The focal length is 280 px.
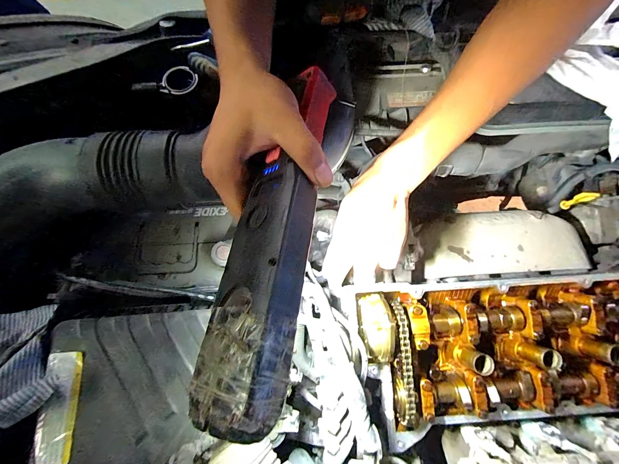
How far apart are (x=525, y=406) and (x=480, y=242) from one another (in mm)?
250

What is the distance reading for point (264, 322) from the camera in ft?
0.52

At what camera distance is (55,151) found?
0.30 metres

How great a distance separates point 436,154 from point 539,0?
0.15 metres

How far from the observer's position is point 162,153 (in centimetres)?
29.4

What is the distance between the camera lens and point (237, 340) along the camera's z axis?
0.16 m

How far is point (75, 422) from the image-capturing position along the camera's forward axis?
26.7 cm

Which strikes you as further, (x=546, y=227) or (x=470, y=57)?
(x=546, y=227)

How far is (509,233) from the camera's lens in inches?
19.89

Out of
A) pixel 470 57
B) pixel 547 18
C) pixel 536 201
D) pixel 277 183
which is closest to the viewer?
pixel 277 183

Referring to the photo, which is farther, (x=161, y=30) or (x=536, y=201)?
(x=536, y=201)

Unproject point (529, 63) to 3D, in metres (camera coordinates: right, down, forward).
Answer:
(0.214, -0.164, 0.273)

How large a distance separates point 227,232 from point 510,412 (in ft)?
1.57

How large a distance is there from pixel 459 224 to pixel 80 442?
58.8cm

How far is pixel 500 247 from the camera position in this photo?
49.7cm

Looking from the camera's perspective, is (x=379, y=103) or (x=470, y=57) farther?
(x=379, y=103)

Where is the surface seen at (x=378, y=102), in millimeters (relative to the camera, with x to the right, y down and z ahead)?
(106, -200, 435)

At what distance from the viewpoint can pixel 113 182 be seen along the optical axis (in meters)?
0.29

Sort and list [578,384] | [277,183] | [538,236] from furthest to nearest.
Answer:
1. [538,236]
2. [578,384]
3. [277,183]

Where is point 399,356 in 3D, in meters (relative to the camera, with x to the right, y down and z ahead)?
(0.121, 0.166, 0.376)

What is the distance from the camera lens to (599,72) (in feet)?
1.12

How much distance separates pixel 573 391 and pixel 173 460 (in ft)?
1.73

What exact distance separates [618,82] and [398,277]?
1.159 feet
